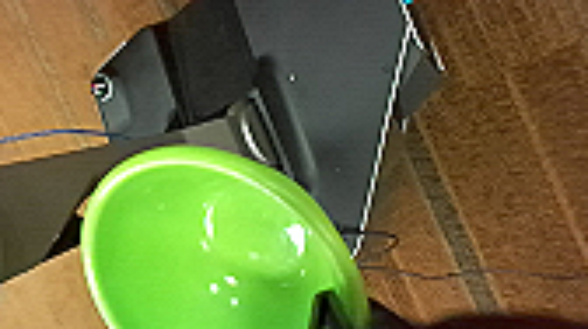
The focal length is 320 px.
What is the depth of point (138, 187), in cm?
14.3
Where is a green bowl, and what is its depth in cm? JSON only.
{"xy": [222, 250], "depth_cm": 16.6}
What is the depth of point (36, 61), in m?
1.245
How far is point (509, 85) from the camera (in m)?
0.621
